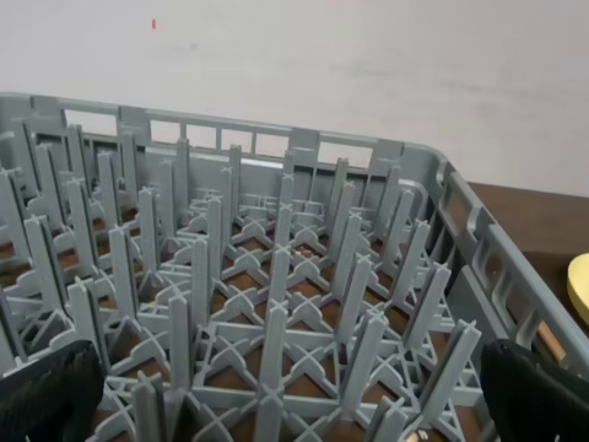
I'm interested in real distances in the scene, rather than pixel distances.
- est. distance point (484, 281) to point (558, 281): 18 centimeters.
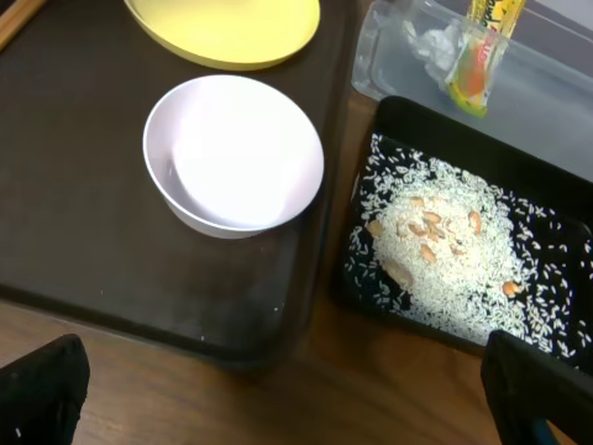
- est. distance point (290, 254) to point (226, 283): 5 centimeters.
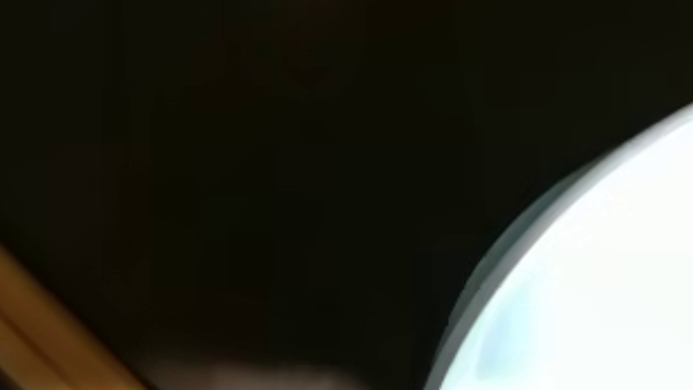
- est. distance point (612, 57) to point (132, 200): 9 centimeters.
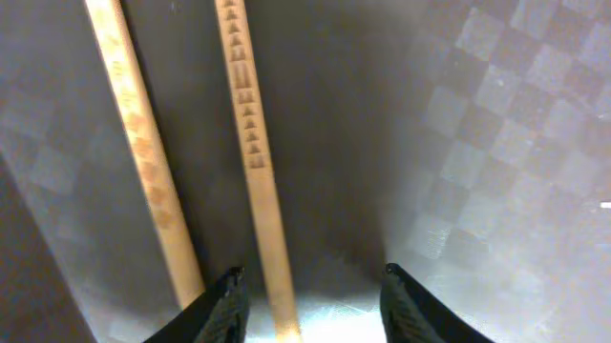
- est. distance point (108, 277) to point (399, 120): 10 centimeters.
